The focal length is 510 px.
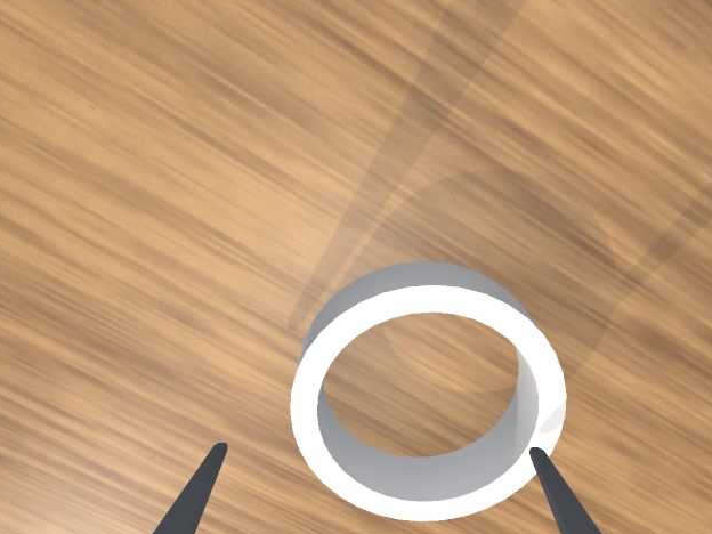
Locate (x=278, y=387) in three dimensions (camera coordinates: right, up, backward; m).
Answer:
(-0.030, -0.047, -0.200)

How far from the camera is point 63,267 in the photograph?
0.185 m

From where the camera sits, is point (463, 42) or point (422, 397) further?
point (422, 397)

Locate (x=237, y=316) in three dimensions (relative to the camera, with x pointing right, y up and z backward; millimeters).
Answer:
(-44, -19, -190)

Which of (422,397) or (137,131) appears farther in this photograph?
(422,397)

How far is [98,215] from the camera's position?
17.9 centimetres

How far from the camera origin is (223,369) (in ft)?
0.649

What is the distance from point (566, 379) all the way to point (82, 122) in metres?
0.197

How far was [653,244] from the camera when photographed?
17.9cm

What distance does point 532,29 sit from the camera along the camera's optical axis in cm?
15.7

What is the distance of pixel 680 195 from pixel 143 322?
197 millimetres

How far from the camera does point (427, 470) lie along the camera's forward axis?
0.202m

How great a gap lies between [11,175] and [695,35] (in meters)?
0.228

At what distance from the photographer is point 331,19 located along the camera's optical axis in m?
0.157

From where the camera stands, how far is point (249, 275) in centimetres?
18.5

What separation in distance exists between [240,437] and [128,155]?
0.384 ft

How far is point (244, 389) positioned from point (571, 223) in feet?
0.450

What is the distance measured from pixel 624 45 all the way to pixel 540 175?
1.81 inches

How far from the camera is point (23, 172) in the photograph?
174mm

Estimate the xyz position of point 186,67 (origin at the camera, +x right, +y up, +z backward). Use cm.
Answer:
(-5.4, 6.4, -16.3)
